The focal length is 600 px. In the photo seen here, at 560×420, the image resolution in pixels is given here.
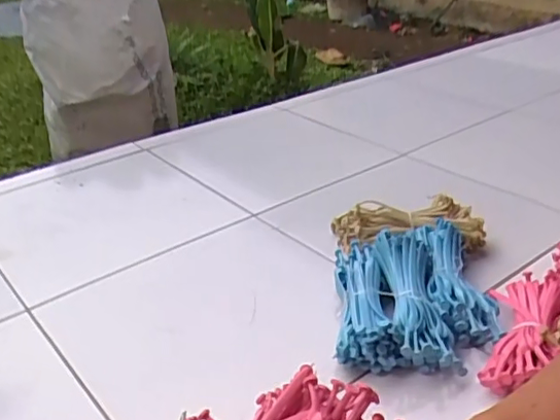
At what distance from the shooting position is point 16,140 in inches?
78.53

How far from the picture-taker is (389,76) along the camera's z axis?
1638 millimetres

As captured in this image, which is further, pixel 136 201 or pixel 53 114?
pixel 53 114

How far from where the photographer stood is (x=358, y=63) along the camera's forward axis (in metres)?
2.844

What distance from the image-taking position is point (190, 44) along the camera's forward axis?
2.475 meters

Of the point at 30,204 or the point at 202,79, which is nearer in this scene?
the point at 30,204

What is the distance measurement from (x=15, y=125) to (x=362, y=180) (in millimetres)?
1460

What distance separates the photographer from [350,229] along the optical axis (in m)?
0.895

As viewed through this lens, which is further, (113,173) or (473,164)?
(473,164)

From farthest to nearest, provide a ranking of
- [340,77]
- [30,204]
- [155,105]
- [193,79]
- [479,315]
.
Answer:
1. [340,77]
2. [193,79]
3. [155,105]
4. [30,204]
5. [479,315]

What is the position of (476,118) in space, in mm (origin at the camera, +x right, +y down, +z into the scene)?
(615, -285, 1867)

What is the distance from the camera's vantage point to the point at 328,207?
1.122 meters

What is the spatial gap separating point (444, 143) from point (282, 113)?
392mm

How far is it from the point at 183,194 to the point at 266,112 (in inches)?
16.03

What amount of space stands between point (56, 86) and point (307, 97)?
24.17 inches

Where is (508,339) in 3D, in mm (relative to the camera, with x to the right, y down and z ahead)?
(260, 147, 677)

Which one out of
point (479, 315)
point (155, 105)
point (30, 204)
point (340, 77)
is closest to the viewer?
point (479, 315)

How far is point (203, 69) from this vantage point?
7.395 feet

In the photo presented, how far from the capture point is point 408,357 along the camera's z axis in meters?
0.658

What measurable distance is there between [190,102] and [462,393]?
159.2cm

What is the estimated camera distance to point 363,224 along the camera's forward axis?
884 mm

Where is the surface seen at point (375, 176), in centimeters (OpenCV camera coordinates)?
(18.8, -6.6, 117.8)

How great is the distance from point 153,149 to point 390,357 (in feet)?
2.533
